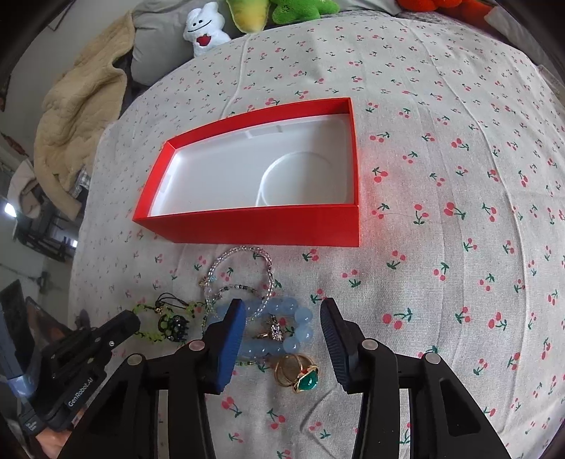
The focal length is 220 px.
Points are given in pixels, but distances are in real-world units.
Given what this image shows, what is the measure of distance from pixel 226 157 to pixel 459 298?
202mm

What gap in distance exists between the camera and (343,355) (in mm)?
69

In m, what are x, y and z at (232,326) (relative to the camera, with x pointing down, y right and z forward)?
(0.042, -0.022, 0.088)

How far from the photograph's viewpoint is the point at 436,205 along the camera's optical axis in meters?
0.13

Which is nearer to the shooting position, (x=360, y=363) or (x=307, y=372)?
(x=360, y=363)

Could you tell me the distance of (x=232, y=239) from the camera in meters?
0.16

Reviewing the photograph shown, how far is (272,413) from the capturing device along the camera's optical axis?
11.0 centimetres

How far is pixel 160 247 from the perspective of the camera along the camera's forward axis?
0.673 feet

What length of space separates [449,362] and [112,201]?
0.50 m

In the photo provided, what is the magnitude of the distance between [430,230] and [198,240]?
0.18 metres

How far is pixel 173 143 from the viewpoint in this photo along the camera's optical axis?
0.19 meters

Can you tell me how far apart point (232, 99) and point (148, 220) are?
0.21 meters

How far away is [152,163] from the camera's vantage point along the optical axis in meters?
0.28

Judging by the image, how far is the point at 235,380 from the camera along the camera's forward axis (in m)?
0.13

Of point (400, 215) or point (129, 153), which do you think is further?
point (129, 153)

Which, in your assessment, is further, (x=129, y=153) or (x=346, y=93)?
(x=129, y=153)

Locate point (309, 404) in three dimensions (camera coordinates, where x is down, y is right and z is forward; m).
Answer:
(0.111, 0.017, 0.106)

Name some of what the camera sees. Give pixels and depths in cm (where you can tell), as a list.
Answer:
- green stone [300,376]: 10.4 cm
- beige blanket [78,117]
- blue bead bracelet [293,331]
